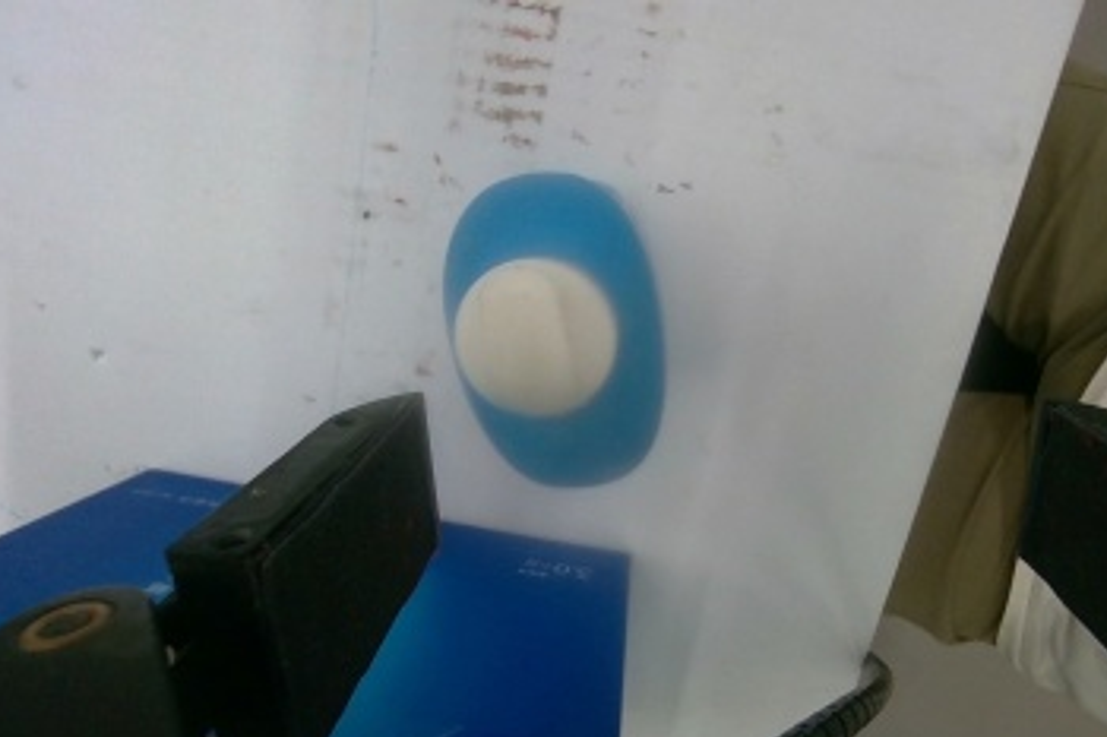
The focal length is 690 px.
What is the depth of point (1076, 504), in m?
0.09
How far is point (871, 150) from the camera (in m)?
0.30
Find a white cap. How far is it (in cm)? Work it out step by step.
Pixel: (536, 336)
Endpoints: (457, 336), (618, 336)
Span in pixels = 618 − 457 = 161 px
Real span ≈ 3.1 cm
Depth = focal length × real span / span in pixels = 690 × 3.1 / 161 = 13.3 cm
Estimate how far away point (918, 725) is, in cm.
110.4
